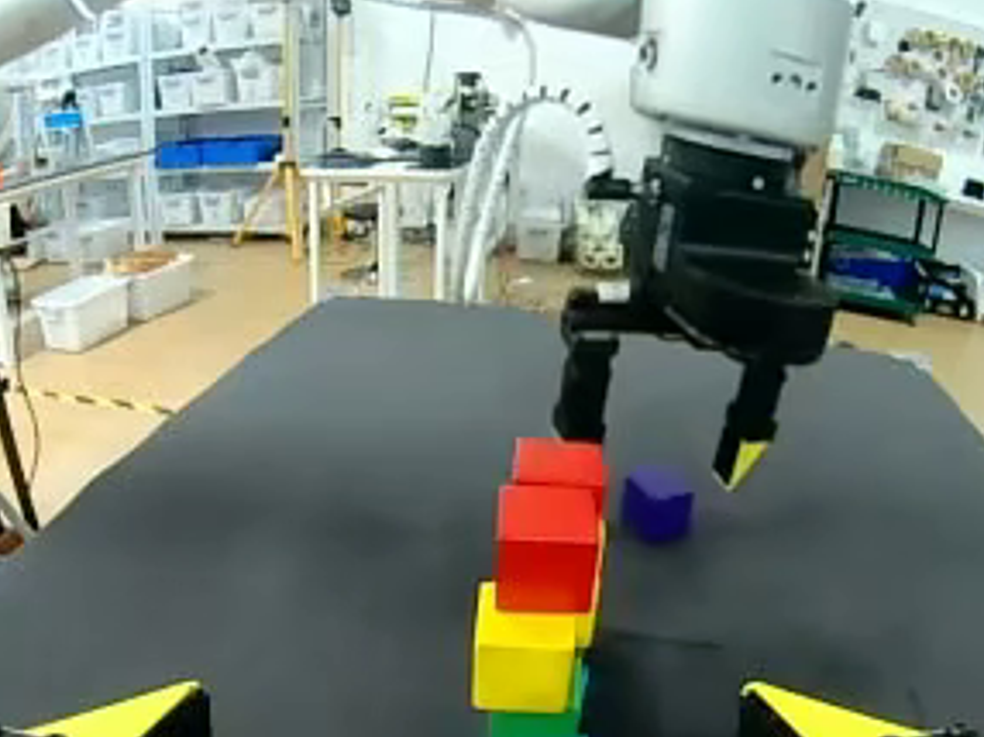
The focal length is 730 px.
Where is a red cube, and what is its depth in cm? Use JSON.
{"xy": [552, 525], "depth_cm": 21.6}
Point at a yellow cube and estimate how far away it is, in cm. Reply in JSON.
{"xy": [521, 652], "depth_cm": 21.1}
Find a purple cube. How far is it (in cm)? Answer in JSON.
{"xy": [658, 497], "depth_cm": 40.1}
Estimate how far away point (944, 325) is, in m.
3.72
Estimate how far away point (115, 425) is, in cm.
222.1
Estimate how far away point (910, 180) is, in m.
4.00
